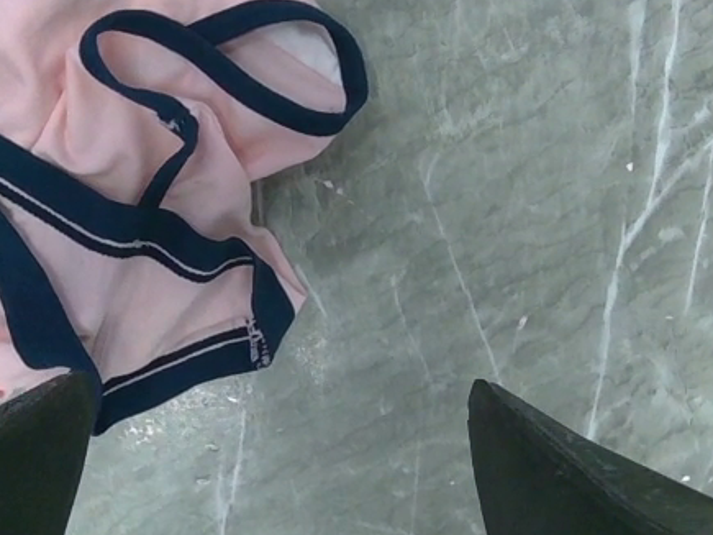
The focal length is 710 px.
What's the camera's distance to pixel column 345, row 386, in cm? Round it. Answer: 24 centimetres.
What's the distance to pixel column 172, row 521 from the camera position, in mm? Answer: 240 millimetres.
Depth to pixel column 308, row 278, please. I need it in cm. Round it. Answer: 23 centimetres.
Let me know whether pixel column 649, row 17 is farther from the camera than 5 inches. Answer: Yes.
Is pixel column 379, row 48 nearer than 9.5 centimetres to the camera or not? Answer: No.
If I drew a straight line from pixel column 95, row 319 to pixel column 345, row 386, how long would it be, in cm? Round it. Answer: 9 centimetres.
